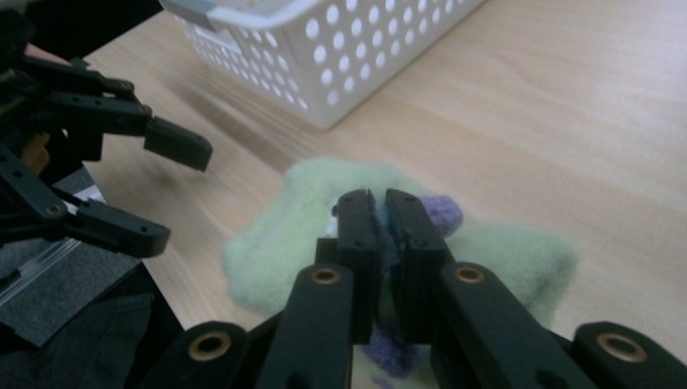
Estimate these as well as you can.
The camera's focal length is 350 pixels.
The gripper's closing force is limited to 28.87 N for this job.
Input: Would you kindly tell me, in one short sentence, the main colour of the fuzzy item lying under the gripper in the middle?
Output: The fuzzy item is mainly pale green.
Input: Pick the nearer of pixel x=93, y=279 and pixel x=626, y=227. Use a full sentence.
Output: Comparing how far pixel x=93, y=279 and pixel x=626, y=227 are from the camera, the nearer is pixel x=626, y=227.
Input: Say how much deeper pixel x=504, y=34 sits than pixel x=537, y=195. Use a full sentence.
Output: How much farther pixel x=504, y=34 is than pixel x=537, y=195 from the camera: 3.3in.
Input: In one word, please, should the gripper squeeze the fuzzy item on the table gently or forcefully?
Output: Gently
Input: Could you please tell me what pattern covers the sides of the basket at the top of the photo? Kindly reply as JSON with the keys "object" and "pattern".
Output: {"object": "basket", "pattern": "rows of oval holes"}
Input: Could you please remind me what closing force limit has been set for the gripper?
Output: 28.87 N
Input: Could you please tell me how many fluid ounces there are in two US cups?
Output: 16 US fluid ounces
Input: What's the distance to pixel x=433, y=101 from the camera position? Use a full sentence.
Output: Looking through the camera, pixel x=433, y=101 is about 9.2in away.
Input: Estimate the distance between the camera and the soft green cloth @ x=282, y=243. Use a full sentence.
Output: The soft green cloth @ x=282, y=243 has a depth from the camera of 6.2in.
